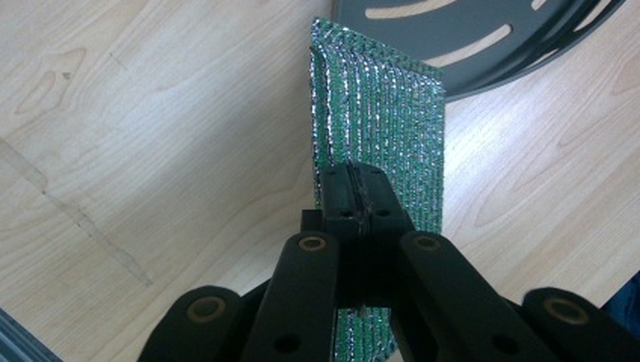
**Question:** Who's farther from the camera here, the surface at [314, 257] or the surface at [56, 276]?
**Answer:** The surface at [56, 276].

**Question:** Work out how far the dark shelf tray near [467, 36] is from the surface at [95, 88]. A rough figure will do.
**Answer:** 26 cm.

**Question:** Camera distance of the dark shelf tray near [467, 36]? A rough figure will do.
**Answer:** 24 cm.

**Question:** Which is further off, the surface at [483, 36] or the surface at [340, 225]?
**Answer:** The surface at [483, 36].

